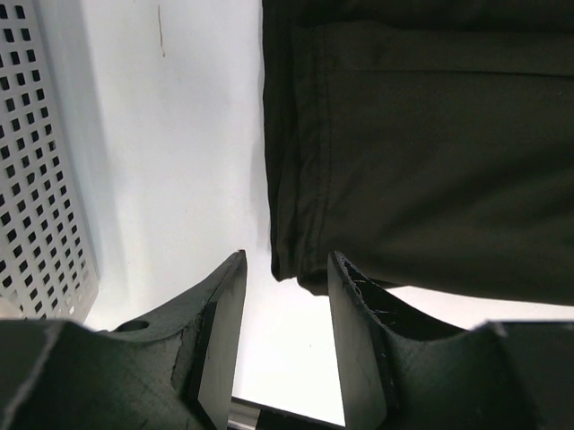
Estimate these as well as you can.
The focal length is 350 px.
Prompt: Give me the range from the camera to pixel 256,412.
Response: 35.8cm, roughly.

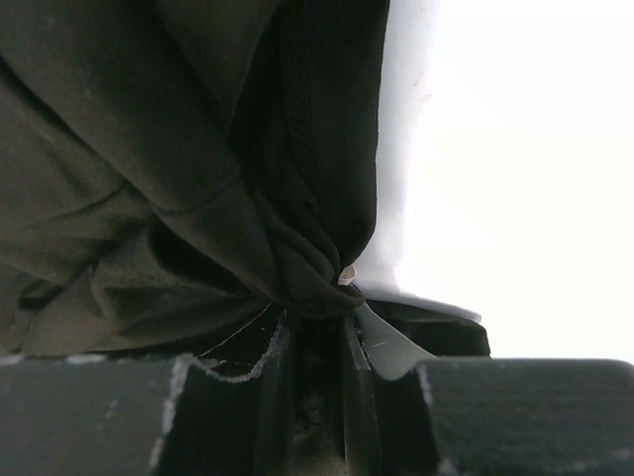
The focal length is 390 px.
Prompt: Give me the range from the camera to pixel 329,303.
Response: 11.5cm, roughly.

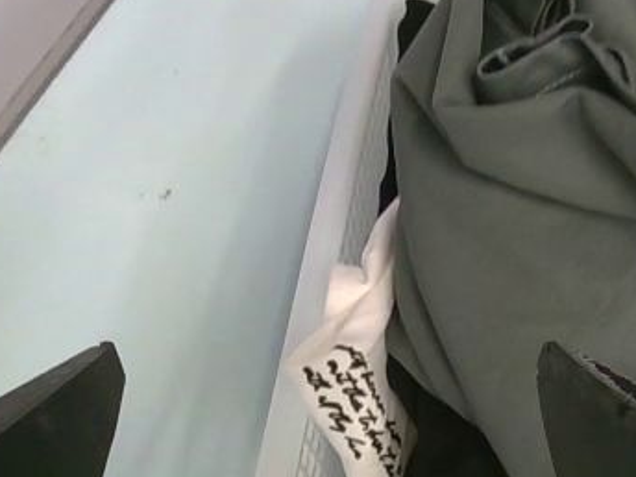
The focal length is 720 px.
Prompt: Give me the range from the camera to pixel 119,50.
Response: 49.8cm, roughly.

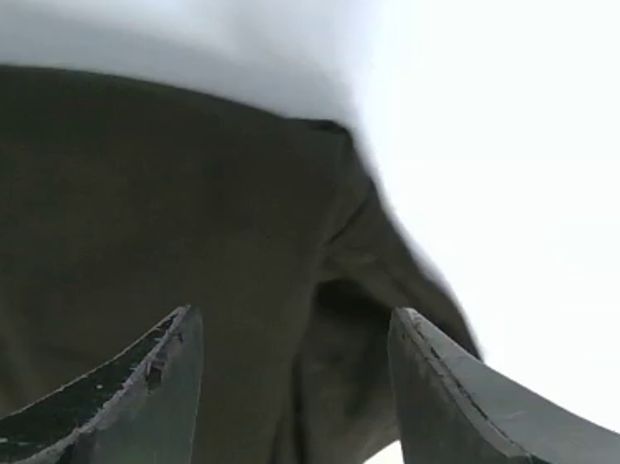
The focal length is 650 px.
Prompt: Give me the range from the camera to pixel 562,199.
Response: 20.5cm, roughly.

